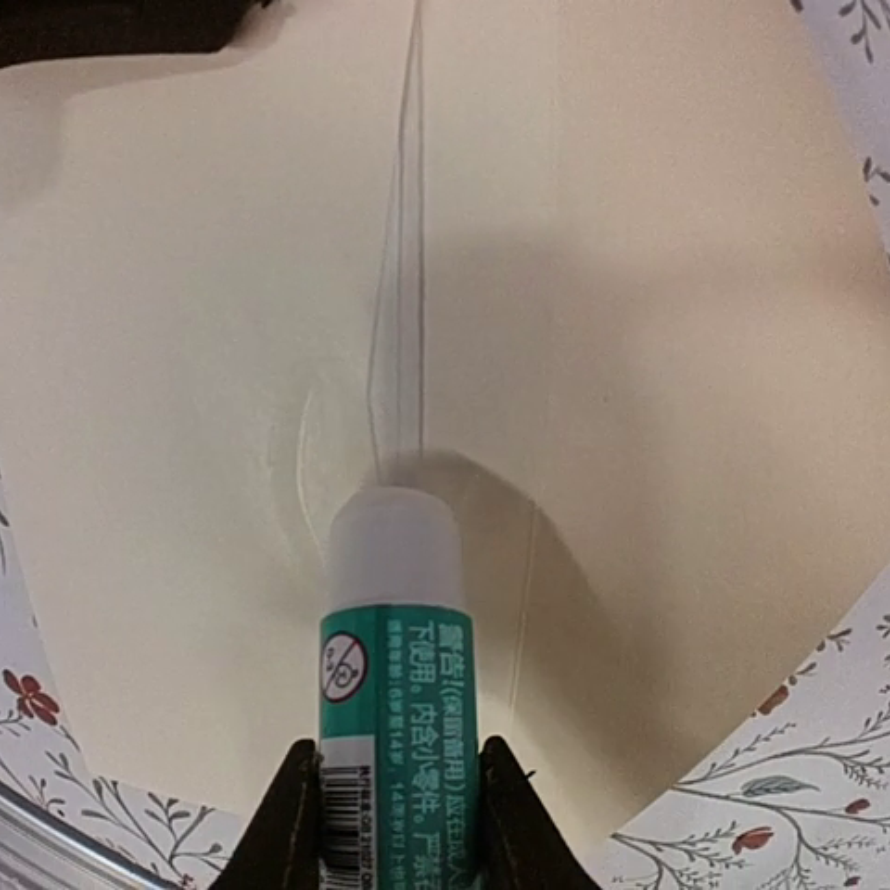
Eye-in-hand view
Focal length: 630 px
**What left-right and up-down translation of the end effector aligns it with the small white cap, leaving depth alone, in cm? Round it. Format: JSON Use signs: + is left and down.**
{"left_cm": 0, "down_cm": -3}

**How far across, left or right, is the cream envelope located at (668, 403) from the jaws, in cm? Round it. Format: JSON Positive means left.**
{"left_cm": -4}

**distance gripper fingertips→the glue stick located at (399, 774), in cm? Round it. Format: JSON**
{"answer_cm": 2}

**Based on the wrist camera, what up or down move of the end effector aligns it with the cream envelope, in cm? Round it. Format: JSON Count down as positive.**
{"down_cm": -5}

